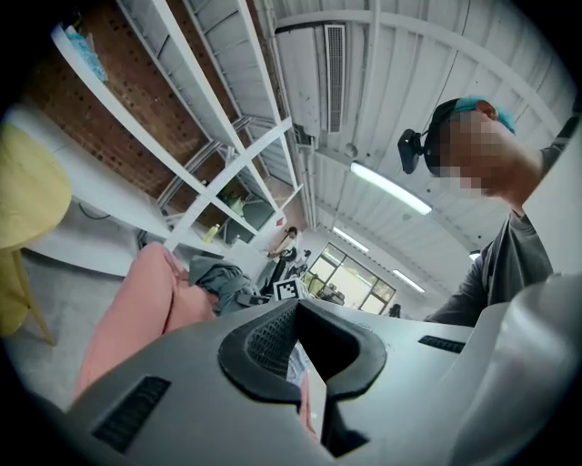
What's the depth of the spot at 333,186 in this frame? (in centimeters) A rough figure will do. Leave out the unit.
307
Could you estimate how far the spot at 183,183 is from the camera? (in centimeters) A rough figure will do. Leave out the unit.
124
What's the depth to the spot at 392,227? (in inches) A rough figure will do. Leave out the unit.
108
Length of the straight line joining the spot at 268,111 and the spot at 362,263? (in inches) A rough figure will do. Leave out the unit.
214
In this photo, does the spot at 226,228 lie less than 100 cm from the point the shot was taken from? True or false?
False.
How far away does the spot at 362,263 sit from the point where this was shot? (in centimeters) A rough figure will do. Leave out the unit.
498
